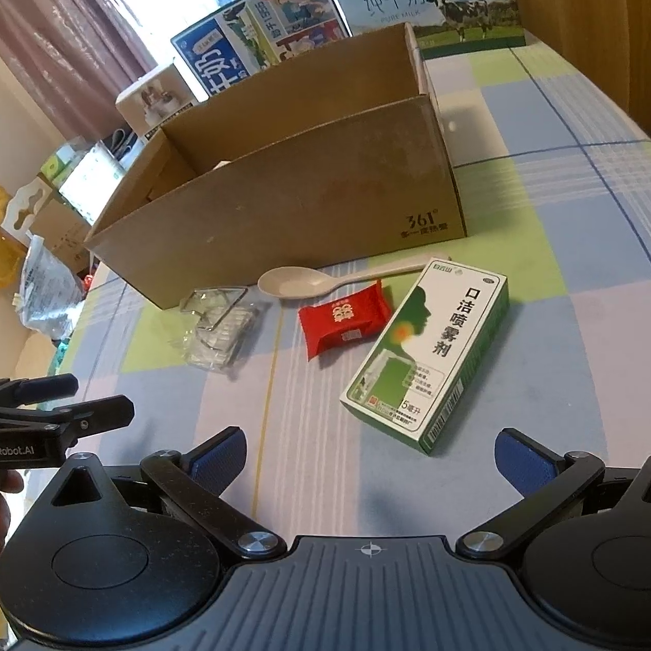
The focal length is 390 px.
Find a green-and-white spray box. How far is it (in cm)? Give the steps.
Pixel: (428, 352)
Opposite edges: (389, 322), (475, 371)
Apparent size = sqrt((475 - 389)**2 + (371 - 322)**2) = 99 px
Physical size ~ 5.9 cm
Distance from the camera = focal length * physical size / apparent size = 390 * 5.9 / 99 = 23.2 cm
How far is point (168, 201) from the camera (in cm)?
24.9
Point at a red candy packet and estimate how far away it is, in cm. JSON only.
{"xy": [346, 319], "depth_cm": 25.9}
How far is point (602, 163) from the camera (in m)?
0.28
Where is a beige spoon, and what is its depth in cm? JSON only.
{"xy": [321, 282], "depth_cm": 31.2}
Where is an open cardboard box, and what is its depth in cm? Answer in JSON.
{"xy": [288, 204], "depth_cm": 26.0}
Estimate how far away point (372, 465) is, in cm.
22.2
